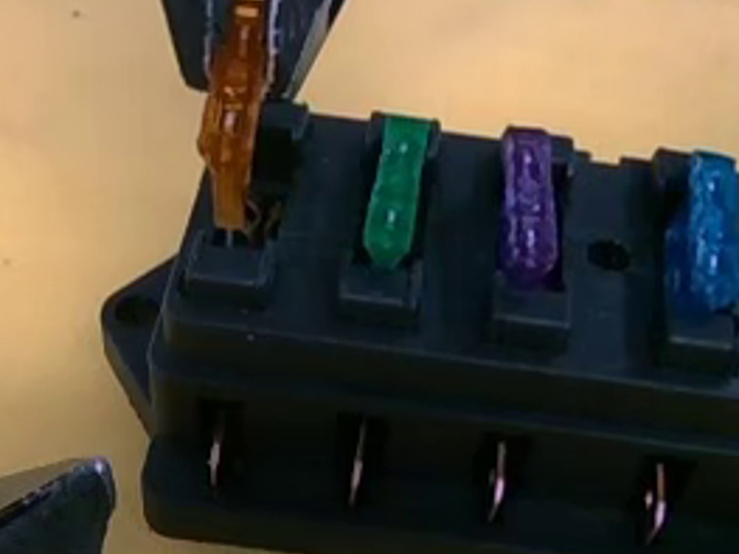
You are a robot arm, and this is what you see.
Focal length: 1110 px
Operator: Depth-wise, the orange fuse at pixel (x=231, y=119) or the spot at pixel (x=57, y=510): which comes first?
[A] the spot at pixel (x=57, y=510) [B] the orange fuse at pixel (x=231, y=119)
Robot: [A] the spot at pixel (x=57, y=510)
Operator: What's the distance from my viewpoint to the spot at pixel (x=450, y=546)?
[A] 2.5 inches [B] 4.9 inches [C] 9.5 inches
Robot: [B] 4.9 inches
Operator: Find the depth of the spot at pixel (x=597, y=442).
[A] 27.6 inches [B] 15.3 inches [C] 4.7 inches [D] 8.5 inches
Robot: [C] 4.7 inches
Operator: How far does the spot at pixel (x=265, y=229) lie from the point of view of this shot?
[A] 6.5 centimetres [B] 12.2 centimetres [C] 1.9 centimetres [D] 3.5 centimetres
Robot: [B] 12.2 centimetres
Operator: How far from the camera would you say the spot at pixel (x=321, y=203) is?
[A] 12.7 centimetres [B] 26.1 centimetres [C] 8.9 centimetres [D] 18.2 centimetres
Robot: [A] 12.7 centimetres
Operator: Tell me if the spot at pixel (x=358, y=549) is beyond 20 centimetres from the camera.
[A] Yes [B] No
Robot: [B] No
